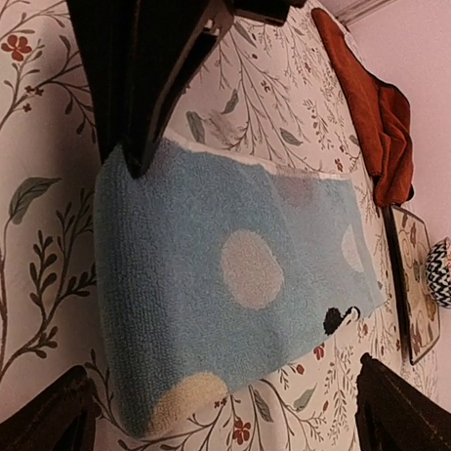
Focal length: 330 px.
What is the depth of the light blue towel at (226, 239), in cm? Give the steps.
Real span ≈ 12.3 cm
Edge pixels: (208, 148), (255, 378)
Span in the image = √((255 - 208)² + (378 - 148)²) = 235 px
Depth = focal length · real span / span in the image = 330 · 12.3 / 235 = 17.3 cm
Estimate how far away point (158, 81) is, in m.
0.096
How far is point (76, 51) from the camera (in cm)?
15.1
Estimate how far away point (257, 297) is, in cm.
17.1
